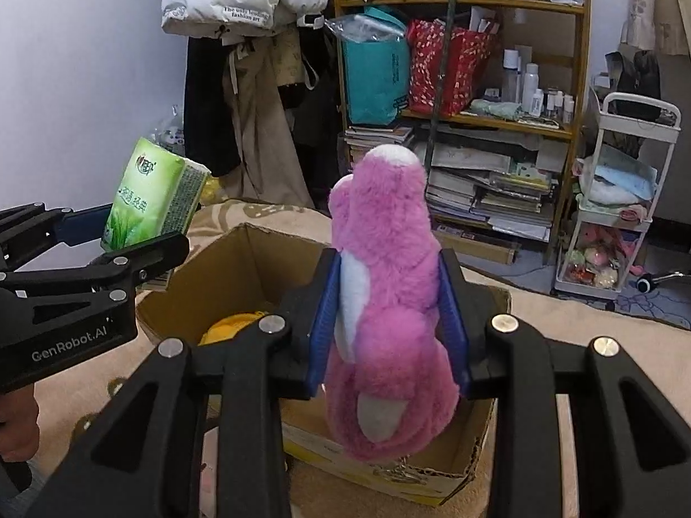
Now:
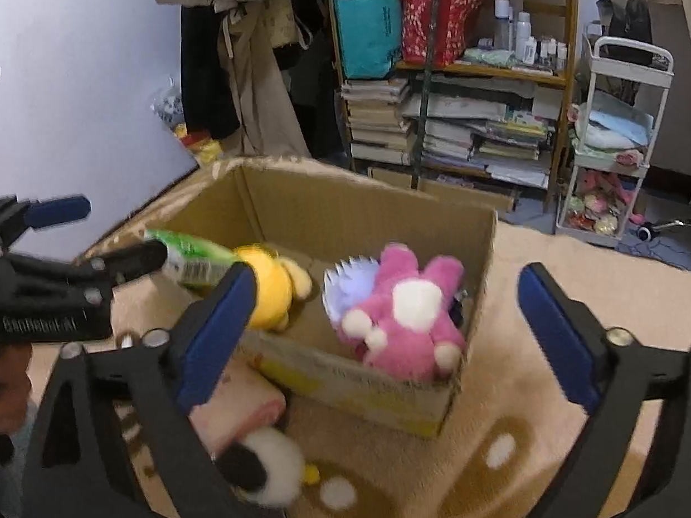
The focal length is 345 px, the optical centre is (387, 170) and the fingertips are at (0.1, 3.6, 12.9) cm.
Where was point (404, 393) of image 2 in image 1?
[417, 477]
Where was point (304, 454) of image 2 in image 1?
out of view
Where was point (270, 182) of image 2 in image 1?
[275, 244]
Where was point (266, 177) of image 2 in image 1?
[271, 239]
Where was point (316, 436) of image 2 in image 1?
[317, 503]
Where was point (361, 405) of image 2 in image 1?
[366, 478]
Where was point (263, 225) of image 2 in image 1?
[265, 283]
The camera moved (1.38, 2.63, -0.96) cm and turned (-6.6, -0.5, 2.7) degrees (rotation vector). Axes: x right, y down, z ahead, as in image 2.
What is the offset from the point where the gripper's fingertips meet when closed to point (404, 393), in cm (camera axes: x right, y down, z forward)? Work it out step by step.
Same point in image 1: (417, 477)
Lens distortion: too large to triangulate
Depth ≈ 14.5 cm
Right of the camera ≈ 0.9 cm
Down from the camera ≈ 11.0 cm
From the fingertips = (right, down, depth) - fingertips = (0.9, 11.0, 14.5) - (0.1, 3.6, 12.9) = (0.8, 7.4, 1.6) cm
Would the fingertips close on that exact spot? no
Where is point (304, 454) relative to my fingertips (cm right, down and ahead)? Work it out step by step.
Same point in image 1: out of view, so can't triangulate
Depth ≈ 18.2 cm
Right of the camera ≈ -6.1 cm
Down from the camera ≈ 20.7 cm
From the fingertips = (right, down, depth) - fingertips = (-6.1, 20.7, 18.2) - (0.1, 3.6, 12.9) = (-6.2, 17.1, 5.3) cm
Would the fingertips close on that exact spot? no
